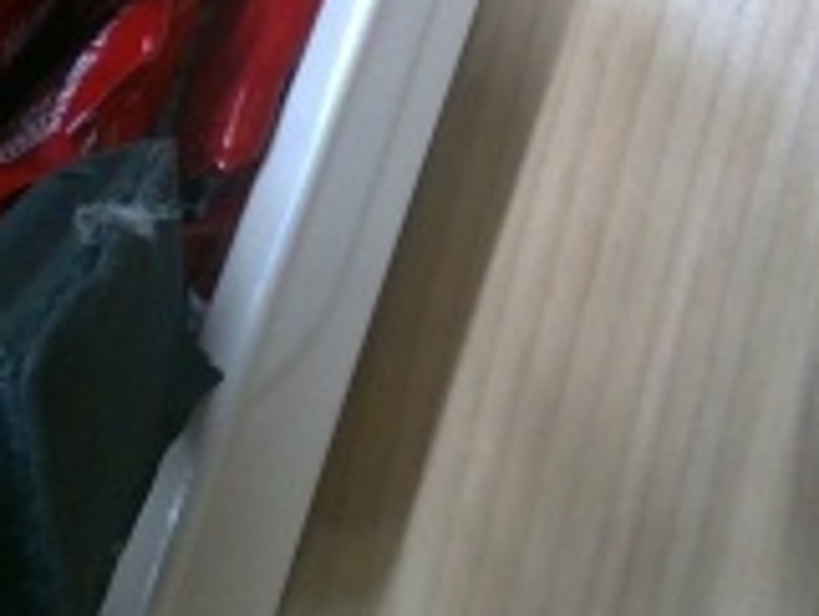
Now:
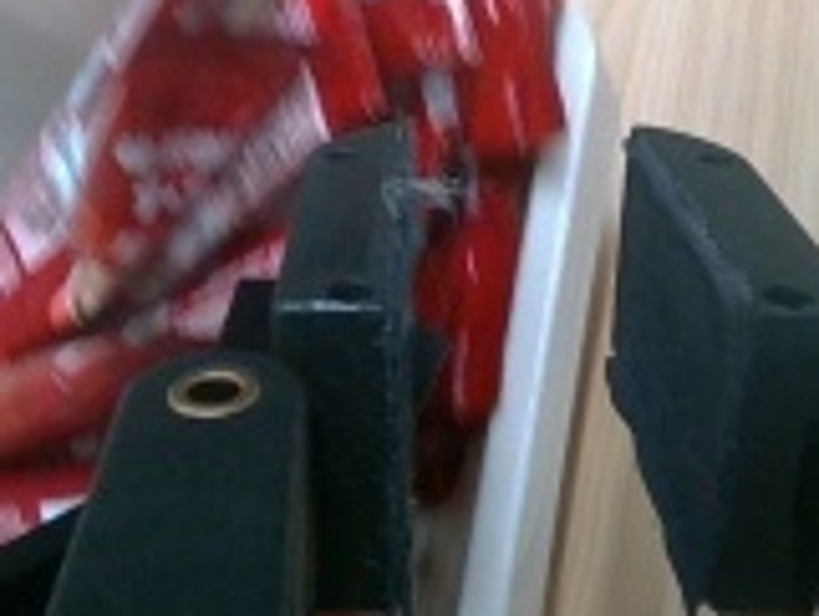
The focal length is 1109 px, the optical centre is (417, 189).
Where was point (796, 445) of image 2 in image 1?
on the gripper
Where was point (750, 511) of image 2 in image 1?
on the gripper
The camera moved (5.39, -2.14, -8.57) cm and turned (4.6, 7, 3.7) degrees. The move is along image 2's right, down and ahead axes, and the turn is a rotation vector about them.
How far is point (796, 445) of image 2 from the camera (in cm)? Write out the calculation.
Same point in image 1: it moves with the camera, so can't triangulate
Depth ≈ 7.4 cm
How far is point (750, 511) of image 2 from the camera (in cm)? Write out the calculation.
Same point in image 1: it moves with the camera, so can't triangulate
Depth ≈ 7.6 cm
